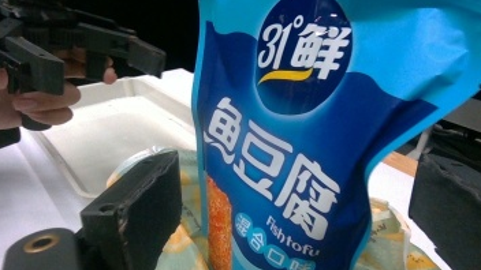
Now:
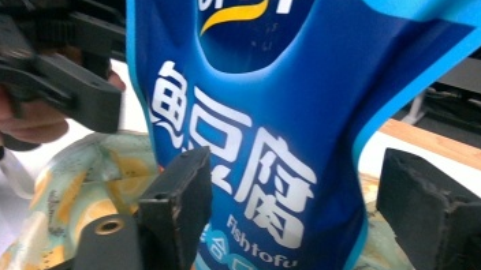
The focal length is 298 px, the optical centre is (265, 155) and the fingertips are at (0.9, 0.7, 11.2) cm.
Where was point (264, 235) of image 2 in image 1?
[298, 229]
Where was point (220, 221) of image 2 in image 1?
[261, 220]
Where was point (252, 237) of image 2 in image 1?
[287, 232]
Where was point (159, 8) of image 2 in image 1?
[223, 60]
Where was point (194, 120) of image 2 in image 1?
[247, 144]
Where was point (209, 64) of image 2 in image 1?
[264, 106]
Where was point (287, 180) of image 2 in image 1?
[319, 190]
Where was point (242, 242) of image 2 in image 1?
[279, 235]
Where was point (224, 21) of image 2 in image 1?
[279, 78]
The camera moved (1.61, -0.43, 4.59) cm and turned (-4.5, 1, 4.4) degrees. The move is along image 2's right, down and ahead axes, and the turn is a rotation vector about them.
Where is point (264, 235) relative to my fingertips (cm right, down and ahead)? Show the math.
In image 1: (298, 229)
Lens distortion: small
Corrected for the turn = (298, 229) rotated by (4.5, -1, -4.4) degrees = (297, 202)
Shift in x = 297 - 264 = 33 px
Pixels from centre = 297 - 265 = 32 px
Depth = (focal length * move right - pixels from centre * move ahead) / shift = (298 * 1.61 - 32 * 4.59) / 33 = (479.78 - 146.88) / 33 = 332.9 / 33 = 10.1 cm
Right of the camera = (x - centre x) * depth / focal length = (264 - 265) * 10.1 / 298 = 0.0 cm
Down from the camera = (y - centre y) * depth / focal length = (235 - 155) * 10.1 / 298 = 2.7 cm
Offset = (right, down, depth) - fingertips = (0.0, 2.7, 10.1) - (0.9, 0.7, 11.2) = (-0.9, 2.0, -1.1) cm
Would the fingertips close on that exact spot? maybe
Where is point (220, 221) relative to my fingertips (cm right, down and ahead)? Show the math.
In image 1: (261, 220)
Lens distortion: small
Corrected for the turn = (261, 220) rotated by (4.5, -1, -4.4) degrees = (260, 196)
Shift in x = 260 - 220 = 40 px
Pixels from centre = 260 - 265 = -5 px
Depth = (focal length * move right - pixels from centre * move ahead) / shift = (298 * 1.61 - (-5) * 4.59) / 40 = (479.78 - (-22.95)) / 40 = 502.73 / 40 = 12.6 cm
Right of the camera = (x - centre x) * depth / focal length = (220 - 265) * 12.6 / 298 = -1.9 cm
Down from the camera = (y - centre y) * depth / focal length = (221 - 155) * 12.6 / 298 = 2.8 cm
Offset = (right, down, depth) - fingertips = (-1.9, 2.8, 12.6) - (0.9, 0.7, 11.2) = (-2.8, 2.1, 1.4) cm
Would the fingertips close on that exact spot? no
